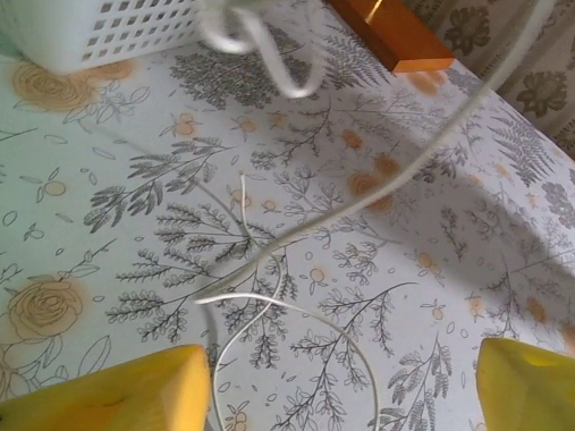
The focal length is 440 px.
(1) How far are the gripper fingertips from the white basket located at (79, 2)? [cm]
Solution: 22
